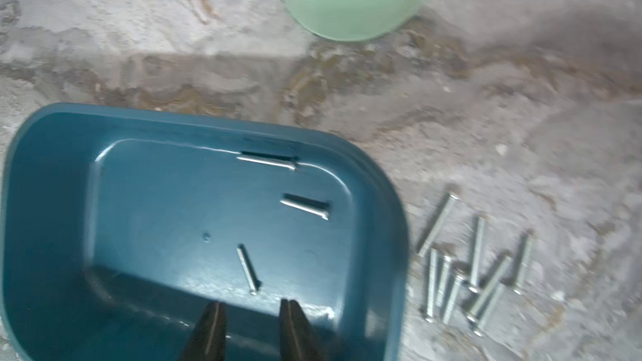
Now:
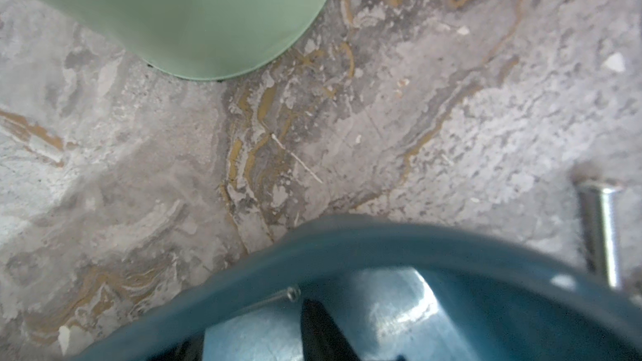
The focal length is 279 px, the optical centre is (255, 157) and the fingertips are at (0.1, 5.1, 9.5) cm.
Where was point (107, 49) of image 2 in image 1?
out of view
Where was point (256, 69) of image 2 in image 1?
[336, 40]
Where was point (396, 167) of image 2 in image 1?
[372, 133]
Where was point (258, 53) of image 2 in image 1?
[342, 33]
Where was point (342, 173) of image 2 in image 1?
[345, 120]
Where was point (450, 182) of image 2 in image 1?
[391, 155]
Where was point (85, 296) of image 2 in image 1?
[179, 100]
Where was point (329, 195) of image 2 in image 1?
[332, 126]
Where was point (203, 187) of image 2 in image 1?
[273, 83]
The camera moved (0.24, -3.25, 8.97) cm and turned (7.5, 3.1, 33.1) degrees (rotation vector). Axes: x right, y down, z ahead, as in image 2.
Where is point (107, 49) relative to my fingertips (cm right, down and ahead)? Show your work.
In image 1: out of view, so can't triangulate
Estimated depth ≈ 12.5 cm
Right of the camera ≈ -6.6 cm
Down from the camera ≈ -4.5 cm
From the fingertips = (right, down, depth) - fingertips = (-6.6, -4.5, 12.5) - (0.1, 5.1, 9.5) = (-6.7, -9.6, 3.0) cm
Between the fingers? no
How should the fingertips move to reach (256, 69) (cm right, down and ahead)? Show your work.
In image 1: (336, 40)
Lens distortion: small
Corrected for the turn = (336, 40) rotated by (-7.5, -3.1, -33.1) degrees = (255, 61)
Shift in y = 61 - 69 = -8 px, too small to triangulate
Estimated depth ≈ 11.1 cm
Right of the camera ≈ 0.0 cm
Down from the camera ≈ -3.3 cm
From the fingertips = (right, down, depth) - fingertips = (0.0, -3.3, 11.1) - (0.1, 5.1, 9.5) = (-0.1, -8.4, 1.6) cm
Between the fingers? no
